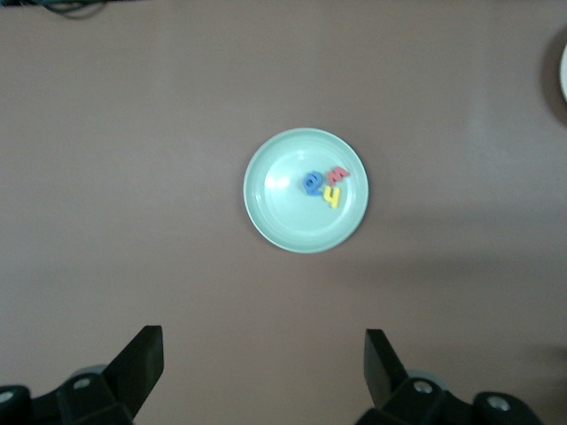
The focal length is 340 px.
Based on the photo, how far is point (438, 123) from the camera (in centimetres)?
55.4

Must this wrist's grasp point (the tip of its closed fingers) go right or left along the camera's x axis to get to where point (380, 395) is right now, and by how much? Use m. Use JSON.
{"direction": "right", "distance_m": 0.044}

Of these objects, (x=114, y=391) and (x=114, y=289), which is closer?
(x=114, y=391)

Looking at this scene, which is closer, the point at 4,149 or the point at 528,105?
the point at 528,105

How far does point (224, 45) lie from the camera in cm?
57.2

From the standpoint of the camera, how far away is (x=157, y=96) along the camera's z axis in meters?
0.59

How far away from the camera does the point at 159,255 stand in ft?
1.98

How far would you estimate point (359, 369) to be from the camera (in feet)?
1.94

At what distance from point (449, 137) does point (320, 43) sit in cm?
26.1

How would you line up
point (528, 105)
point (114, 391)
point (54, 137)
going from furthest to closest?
point (54, 137) > point (528, 105) > point (114, 391)

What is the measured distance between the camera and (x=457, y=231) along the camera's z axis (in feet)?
1.85

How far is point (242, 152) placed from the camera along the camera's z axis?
581mm

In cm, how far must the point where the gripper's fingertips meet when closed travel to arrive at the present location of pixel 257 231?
42.7

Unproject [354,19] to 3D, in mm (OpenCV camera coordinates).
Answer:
(111, -321, 554)

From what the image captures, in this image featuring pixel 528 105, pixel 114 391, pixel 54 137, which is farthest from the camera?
pixel 54 137

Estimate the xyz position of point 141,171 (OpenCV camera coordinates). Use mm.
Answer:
(-253, -78, 596)

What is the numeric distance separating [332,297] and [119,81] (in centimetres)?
52.5

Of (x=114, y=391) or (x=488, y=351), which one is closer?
(x=114, y=391)

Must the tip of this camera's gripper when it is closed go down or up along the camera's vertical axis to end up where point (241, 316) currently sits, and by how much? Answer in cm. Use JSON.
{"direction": "down", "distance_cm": 11.3}

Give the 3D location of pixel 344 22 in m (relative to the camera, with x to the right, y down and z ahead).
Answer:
(0.094, -0.316, 0.555)

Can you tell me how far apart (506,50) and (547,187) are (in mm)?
229

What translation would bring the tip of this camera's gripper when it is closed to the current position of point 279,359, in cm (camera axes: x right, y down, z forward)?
(-0.1, 18.8, 43.5)

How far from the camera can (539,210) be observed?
55.1 centimetres

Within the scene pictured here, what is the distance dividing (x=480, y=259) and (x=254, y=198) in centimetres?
38.6

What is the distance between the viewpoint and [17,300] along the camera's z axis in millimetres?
629

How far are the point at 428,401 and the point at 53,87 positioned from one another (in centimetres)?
73.0

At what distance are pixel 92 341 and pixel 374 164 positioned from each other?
594 millimetres
